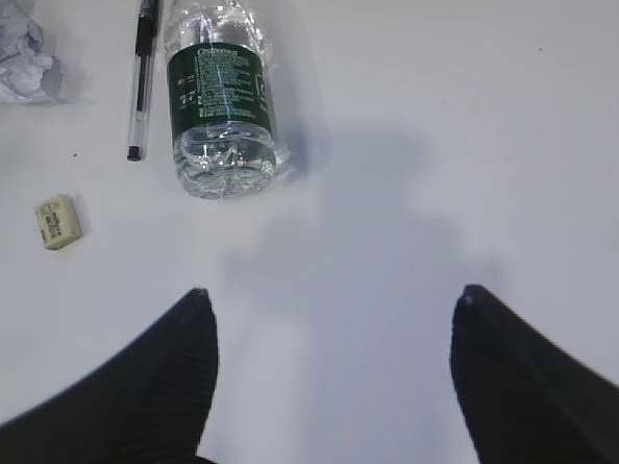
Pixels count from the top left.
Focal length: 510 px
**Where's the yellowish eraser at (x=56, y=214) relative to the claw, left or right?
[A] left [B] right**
[A] left

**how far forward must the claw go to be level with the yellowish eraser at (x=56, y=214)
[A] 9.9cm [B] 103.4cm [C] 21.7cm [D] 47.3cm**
[C] 21.7cm

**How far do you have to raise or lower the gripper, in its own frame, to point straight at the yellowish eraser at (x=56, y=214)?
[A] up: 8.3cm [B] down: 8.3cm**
[B] down: 8.3cm

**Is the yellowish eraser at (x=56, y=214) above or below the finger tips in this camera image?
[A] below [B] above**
[B] above

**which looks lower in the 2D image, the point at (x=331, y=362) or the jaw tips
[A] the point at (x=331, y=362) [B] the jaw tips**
[A] the point at (x=331, y=362)

